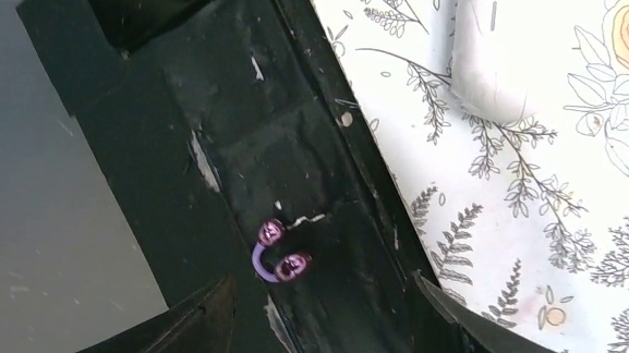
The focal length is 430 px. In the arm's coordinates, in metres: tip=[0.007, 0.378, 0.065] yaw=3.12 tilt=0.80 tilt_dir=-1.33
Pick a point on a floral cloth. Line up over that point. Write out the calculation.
Floral cloth: at (543, 234)
Going straight down, the gripper lands at: (350, 260)
Gap right in the image ≈ 0.081 m
Gap up in the image ≈ 0.015 m
Image right, in the arm's axes = (cos(yaw), sin(yaw)) = (cos(3.12), sin(3.12)) = (-1.000, 0.022)
Image up, in the arm's axes = (-sin(yaw), cos(yaw)) = (-0.022, -1.000)
Move = gap right × image right + gap up × image up = 0.081 × (-1.000, 0.022) + 0.015 × (-0.022, -1.000) = (-0.081, -0.013) m
New position = tip + move = (0.007, 0.378) + (-0.081, -0.013) = (-0.074, 0.365) m
Distance to move = √((-0.081)² + (-0.013)²) = 0.082 m
Lined up already (within 0.02 m)? 0.082 ≥ 0.02, so no
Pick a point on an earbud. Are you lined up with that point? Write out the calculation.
Earbud: at (295, 264)
Going straight down, the gripper lands at: (350, 260)
Gap right in the image ≈ -0.025 m
Gap up in the image ≈ -0.002 m
Image right, in the arm's axes = (cos(yaw), sin(yaw)) = (cos(3.12), sin(3.12)) = (-1.000, 0.022)
Image up, in the arm's axes = (-sin(yaw), cos(yaw)) = (-0.022, -1.000)
Move = gap right × image right + gap up × image up = -0.025 × (-1.000, 0.022) + (-0.002) × (-0.022, -1.000) = (0.025, 0.001) m
New position = tip + move = (0.007, 0.378) + (0.025, 0.001) = (0.032, 0.379) m
Distance to move = √(0.025² + 0.001²) = 0.025 m
Lined up (within 0.02 m)? 0.025 ≥ 0.02, so no
